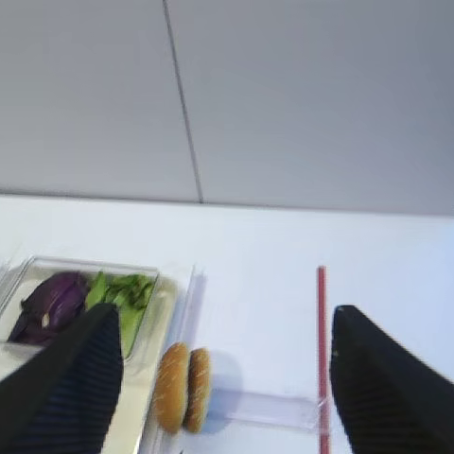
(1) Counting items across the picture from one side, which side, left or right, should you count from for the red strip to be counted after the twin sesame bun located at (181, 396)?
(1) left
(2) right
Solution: 1
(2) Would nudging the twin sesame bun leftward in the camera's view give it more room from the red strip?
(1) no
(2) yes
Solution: 2
